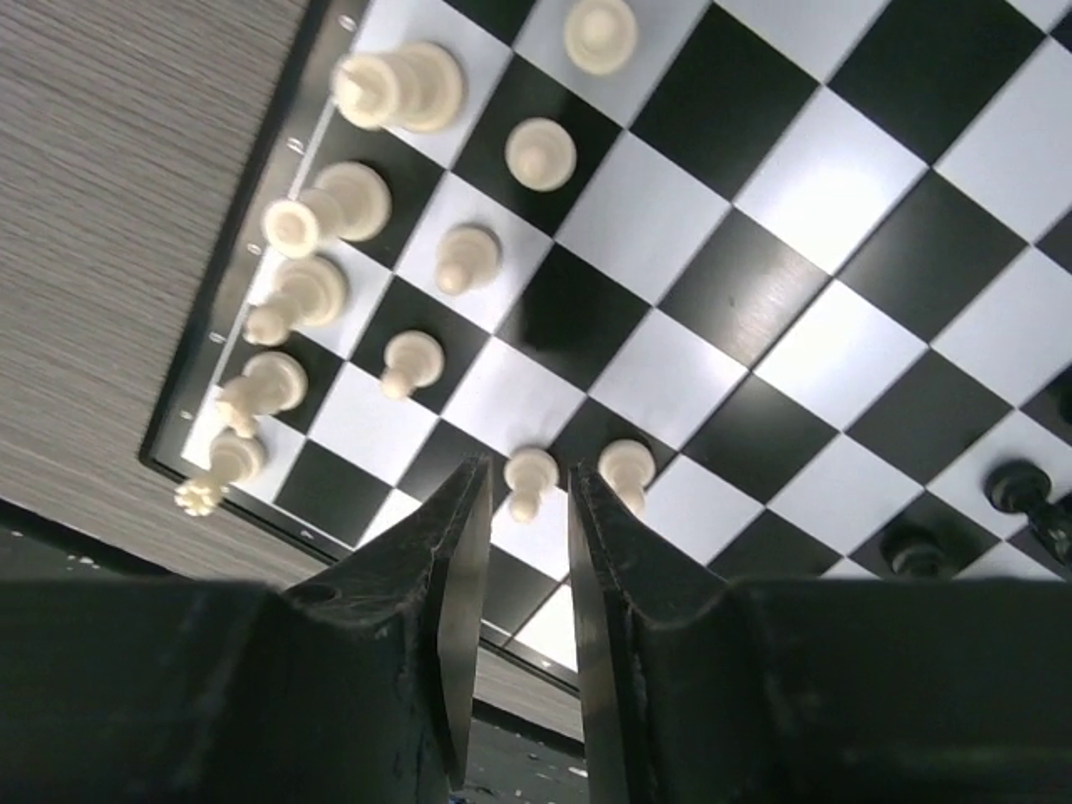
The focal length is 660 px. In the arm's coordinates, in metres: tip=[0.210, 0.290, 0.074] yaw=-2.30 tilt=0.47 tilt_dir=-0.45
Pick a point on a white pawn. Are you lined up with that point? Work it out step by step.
White pawn: at (531, 474)
Going straight down, the gripper lands at: (549, 402)
Error right in the picture ≈ -0.004 m
Error up in the picture ≈ -0.021 m
Picture right, in the arm's axes = (cos(yaw), sin(yaw)) = (cos(-2.30), sin(-2.30)) = (-0.666, -0.746)
Picture up, in the arm's axes = (-sin(yaw), cos(yaw)) = (0.746, -0.666)
Move = error right × picture right + error up × picture up = -0.004 × (-0.666, -0.746) + (-0.021) × (0.746, -0.666) = (-0.013, 0.017) m
New position = tip + move = (0.210, 0.290) + (-0.013, 0.017) = (0.197, 0.307) m
Length of the move = √((-0.013)² + 0.017²) = 0.021 m
Lined up (within 0.02 m)? 0.021 ≥ 0.02, so no
